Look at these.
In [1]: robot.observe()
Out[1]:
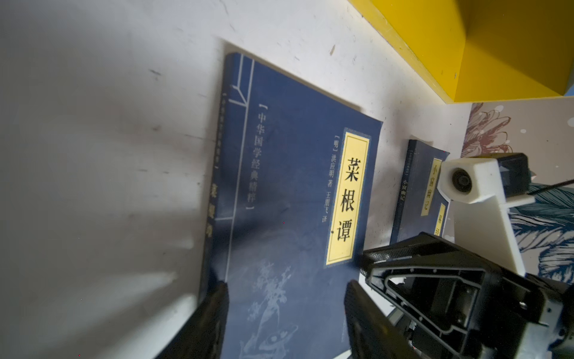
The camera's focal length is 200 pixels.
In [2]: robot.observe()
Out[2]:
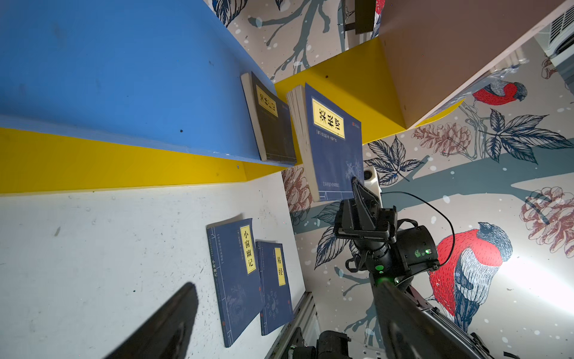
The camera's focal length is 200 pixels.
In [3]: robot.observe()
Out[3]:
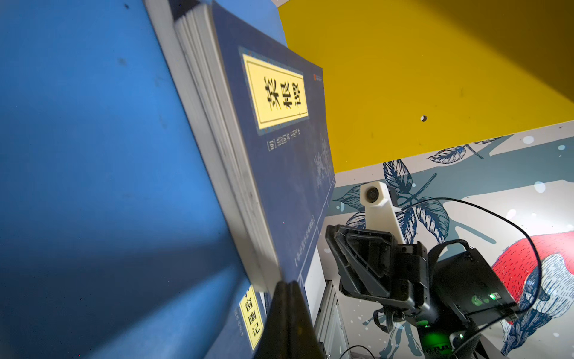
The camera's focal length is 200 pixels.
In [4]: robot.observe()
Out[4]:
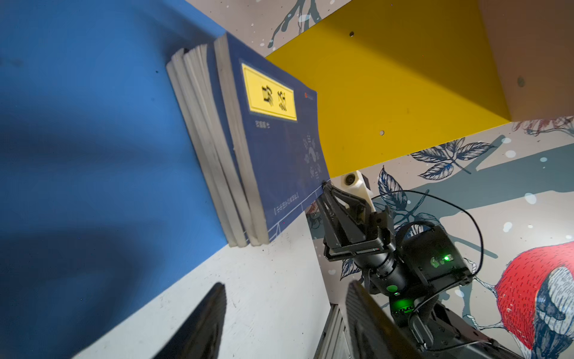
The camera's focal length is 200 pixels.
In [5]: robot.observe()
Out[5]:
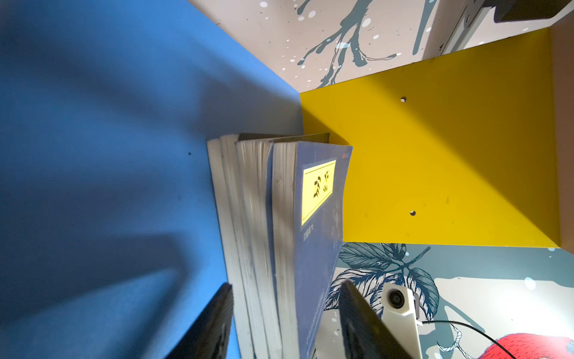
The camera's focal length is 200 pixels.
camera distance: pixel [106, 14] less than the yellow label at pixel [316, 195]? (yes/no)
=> yes
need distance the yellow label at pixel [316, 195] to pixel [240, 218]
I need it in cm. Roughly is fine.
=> 5cm
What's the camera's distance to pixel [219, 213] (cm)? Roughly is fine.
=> 12cm
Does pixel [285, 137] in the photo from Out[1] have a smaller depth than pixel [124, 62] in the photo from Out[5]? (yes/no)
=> no
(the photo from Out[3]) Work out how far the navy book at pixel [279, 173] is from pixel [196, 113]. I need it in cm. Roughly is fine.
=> 5cm
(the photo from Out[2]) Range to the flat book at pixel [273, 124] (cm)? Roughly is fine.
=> 37cm
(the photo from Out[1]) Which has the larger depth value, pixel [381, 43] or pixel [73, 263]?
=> pixel [381, 43]
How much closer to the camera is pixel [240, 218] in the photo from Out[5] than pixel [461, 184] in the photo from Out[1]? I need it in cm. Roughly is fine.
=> 6cm
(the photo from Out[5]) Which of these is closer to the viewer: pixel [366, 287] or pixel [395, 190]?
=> pixel [395, 190]
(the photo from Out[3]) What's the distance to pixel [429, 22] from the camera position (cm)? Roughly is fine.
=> 20cm
